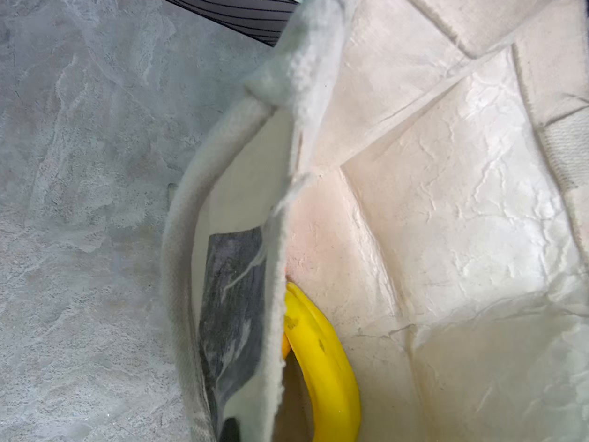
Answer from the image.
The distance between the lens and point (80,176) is 29.4 centimetres.
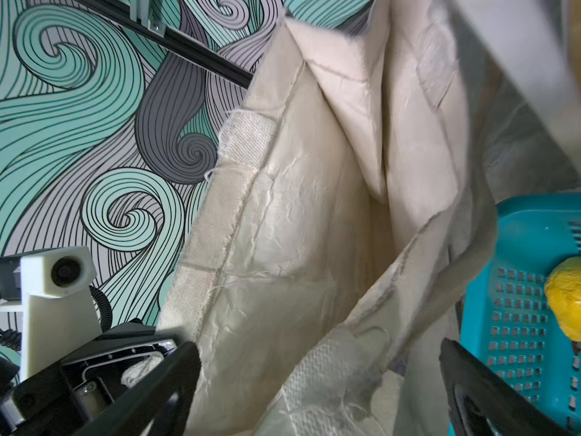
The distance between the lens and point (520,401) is 5.8 centimetres.
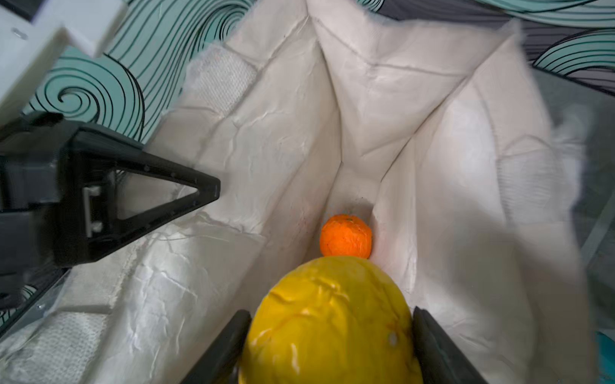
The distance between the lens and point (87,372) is 15.2 centimetres.
